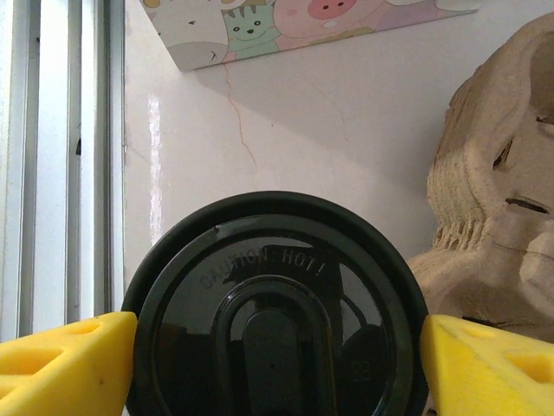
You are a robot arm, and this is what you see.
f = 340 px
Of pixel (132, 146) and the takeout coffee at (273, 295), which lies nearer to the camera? takeout coffee at (273, 295)
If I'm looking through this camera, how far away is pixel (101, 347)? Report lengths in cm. 7.6
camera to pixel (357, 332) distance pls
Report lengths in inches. 3.5
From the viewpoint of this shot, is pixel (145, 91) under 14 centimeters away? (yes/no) no
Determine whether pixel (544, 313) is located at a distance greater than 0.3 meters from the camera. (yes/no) no
